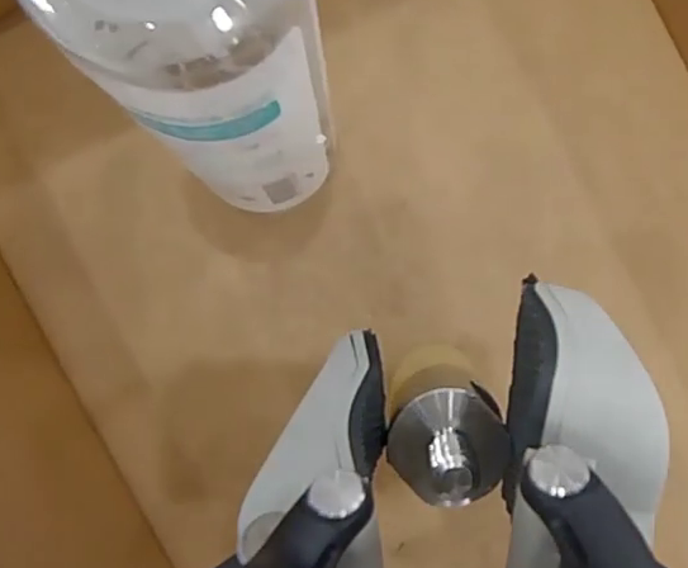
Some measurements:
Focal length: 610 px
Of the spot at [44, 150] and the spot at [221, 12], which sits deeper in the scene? spot at [44, 150]
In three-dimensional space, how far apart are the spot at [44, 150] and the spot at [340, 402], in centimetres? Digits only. 12.6
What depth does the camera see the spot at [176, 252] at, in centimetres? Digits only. 18.2
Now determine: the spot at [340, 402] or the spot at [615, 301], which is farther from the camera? spot at [615, 301]
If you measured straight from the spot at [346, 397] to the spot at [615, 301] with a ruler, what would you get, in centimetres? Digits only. 10.0
